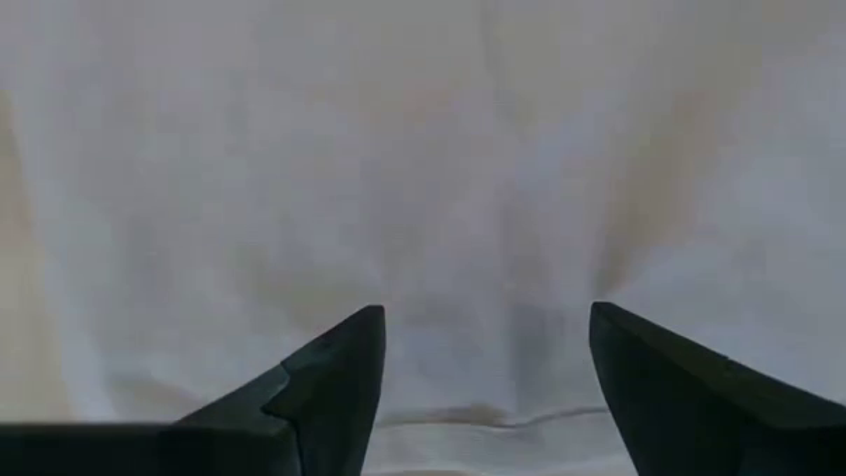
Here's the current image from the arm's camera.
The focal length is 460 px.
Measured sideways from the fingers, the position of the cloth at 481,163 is 2mm left.
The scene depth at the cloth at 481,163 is 113mm.
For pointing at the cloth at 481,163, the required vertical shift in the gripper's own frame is up.
